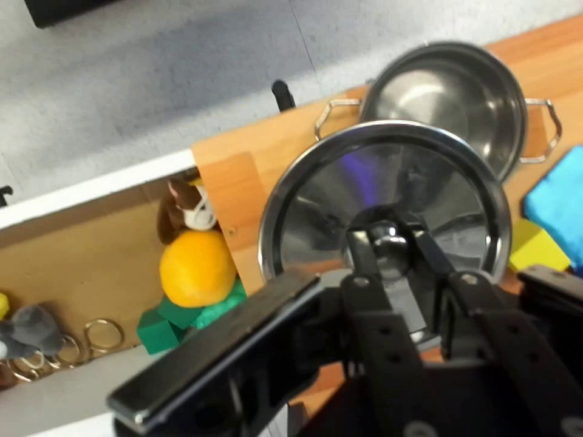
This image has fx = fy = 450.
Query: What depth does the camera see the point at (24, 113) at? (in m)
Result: 0.855
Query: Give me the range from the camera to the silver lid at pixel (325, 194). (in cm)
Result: 17.4
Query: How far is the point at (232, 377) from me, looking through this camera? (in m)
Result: 0.091
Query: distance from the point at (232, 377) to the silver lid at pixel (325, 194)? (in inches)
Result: 3.8
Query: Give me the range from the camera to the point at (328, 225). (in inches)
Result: 7.0
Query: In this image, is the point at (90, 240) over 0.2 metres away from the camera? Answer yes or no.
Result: yes
